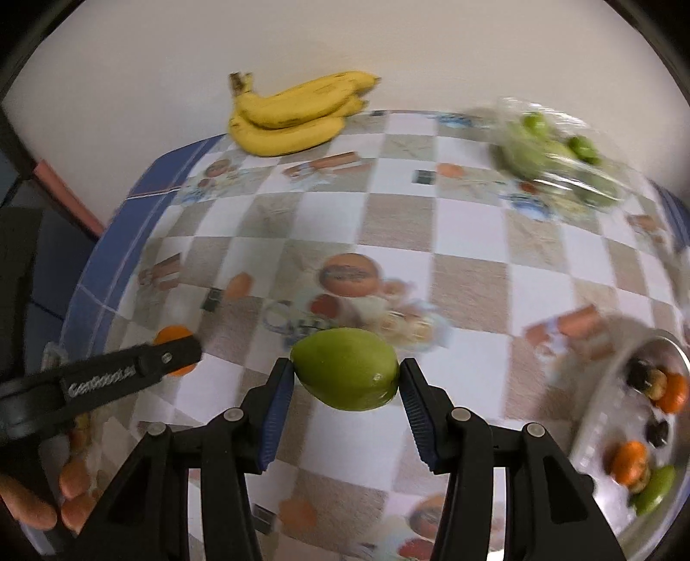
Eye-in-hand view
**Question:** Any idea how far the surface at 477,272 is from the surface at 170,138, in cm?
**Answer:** About 66.1 centimeters.

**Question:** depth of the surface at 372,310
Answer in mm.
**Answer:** About 202 millimeters.

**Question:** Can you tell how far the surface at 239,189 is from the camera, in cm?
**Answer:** About 30.4 centimeters.

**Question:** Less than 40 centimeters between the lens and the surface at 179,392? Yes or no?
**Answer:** Yes.

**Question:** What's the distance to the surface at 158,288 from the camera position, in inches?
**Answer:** About 10.5 inches.

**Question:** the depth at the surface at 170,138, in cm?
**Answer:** About 43.5 centimeters.

